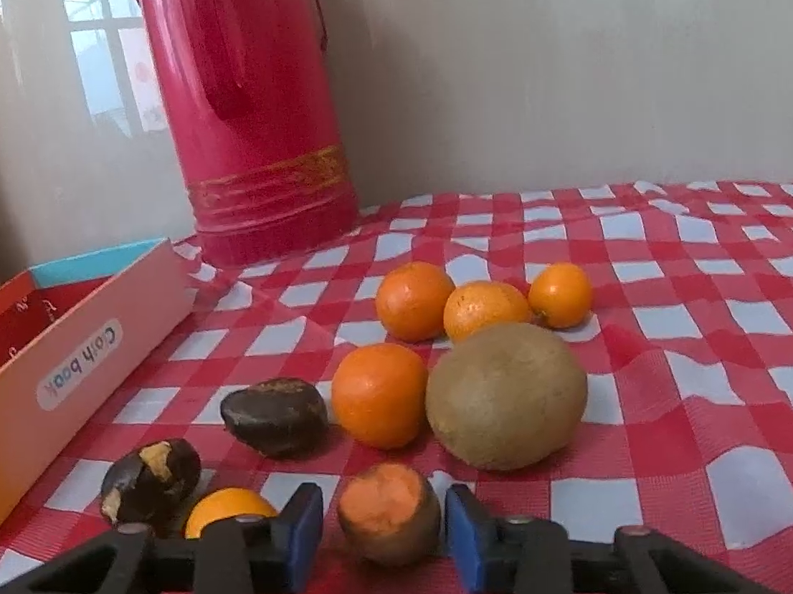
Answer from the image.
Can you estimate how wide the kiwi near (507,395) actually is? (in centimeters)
5.3 centimeters, roughly.
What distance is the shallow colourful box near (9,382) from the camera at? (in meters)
Estimated at 0.208 meters.
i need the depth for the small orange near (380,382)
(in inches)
Its depth is about 7.3 inches.
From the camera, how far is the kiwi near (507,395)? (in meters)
About 0.164 meters from the camera.
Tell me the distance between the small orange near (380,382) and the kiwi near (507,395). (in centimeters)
They're about 4.6 centimeters apart.
